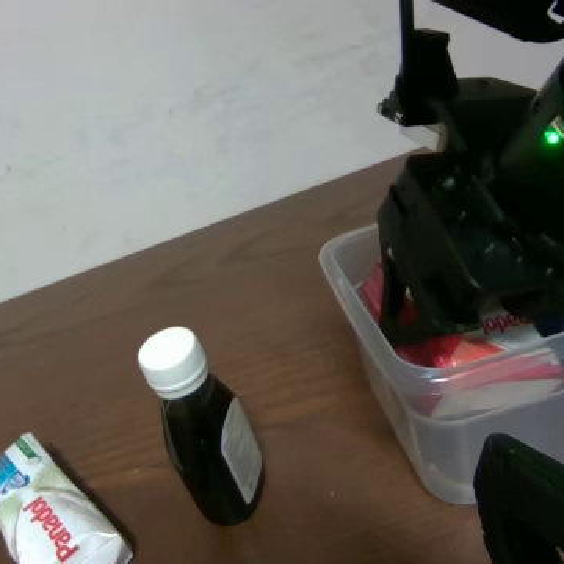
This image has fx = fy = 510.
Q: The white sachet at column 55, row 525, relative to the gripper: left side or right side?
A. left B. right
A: A
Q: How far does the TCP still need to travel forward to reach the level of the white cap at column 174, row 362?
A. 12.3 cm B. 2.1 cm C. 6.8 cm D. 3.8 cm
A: A
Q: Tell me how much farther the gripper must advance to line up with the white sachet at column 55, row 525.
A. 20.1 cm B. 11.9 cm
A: B
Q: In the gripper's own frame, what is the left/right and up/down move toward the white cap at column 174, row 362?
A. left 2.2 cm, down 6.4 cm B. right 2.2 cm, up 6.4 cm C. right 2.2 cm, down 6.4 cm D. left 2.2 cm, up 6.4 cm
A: A
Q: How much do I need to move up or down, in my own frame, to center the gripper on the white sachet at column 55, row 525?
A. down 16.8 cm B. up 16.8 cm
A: A
